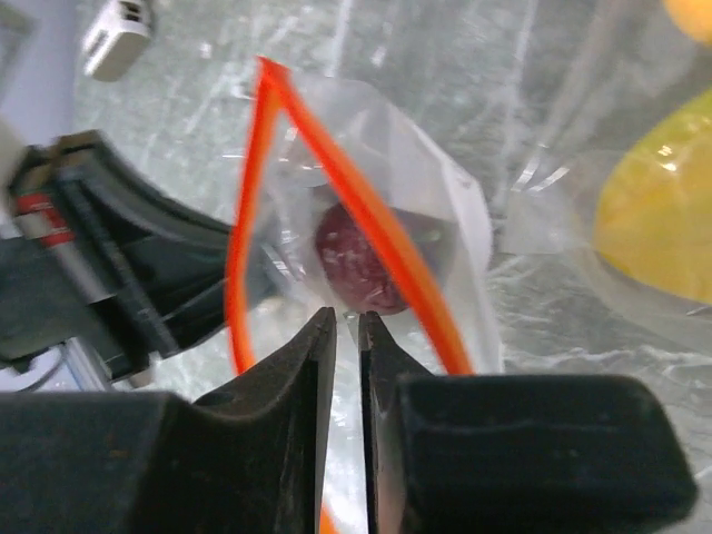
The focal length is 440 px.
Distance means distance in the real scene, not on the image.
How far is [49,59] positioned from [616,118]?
2.179ft

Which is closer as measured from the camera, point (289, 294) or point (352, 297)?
point (352, 297)

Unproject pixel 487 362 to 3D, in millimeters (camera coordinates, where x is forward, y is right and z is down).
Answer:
(188, 53, 42)

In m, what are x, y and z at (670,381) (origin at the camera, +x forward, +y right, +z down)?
(0.155, 0.110, 0.042)

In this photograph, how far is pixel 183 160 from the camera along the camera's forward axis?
38.0cm

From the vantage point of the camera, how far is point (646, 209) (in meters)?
0.117

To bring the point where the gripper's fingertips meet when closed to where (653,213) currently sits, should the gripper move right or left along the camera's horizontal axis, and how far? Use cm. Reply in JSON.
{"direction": "right", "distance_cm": 8.0}

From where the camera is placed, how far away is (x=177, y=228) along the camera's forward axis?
0.192 metres

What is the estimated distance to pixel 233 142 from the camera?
0.326m

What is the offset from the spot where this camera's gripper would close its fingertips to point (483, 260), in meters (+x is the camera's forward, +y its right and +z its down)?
(0.042, 0.055, -0.018)

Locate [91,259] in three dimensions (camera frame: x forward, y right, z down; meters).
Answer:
(0.167, -0.105, -0.002)

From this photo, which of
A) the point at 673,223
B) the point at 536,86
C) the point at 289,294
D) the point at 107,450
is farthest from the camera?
the point at 289,294

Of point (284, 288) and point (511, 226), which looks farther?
point (284, 288)

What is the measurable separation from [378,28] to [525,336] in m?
0.170

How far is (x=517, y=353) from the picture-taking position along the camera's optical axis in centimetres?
19.3

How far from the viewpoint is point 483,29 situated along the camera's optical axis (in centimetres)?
18.8

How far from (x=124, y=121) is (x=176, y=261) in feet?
1.121

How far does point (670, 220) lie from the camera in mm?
111

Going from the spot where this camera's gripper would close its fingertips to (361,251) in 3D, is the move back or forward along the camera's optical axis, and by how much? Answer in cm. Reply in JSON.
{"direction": "forward", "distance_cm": 2.2}

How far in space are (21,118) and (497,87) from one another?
63.4cm

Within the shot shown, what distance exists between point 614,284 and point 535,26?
10.7 centimetres

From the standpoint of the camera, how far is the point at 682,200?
108mm

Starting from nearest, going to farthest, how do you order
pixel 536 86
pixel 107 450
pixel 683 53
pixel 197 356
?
pixel 107 450
pixel 683 53
pixel 536 86
pixel 197 356

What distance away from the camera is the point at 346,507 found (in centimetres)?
28.0

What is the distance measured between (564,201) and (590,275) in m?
0.031

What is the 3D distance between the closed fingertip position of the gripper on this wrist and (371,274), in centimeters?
2.5

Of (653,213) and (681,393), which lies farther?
(681,393)
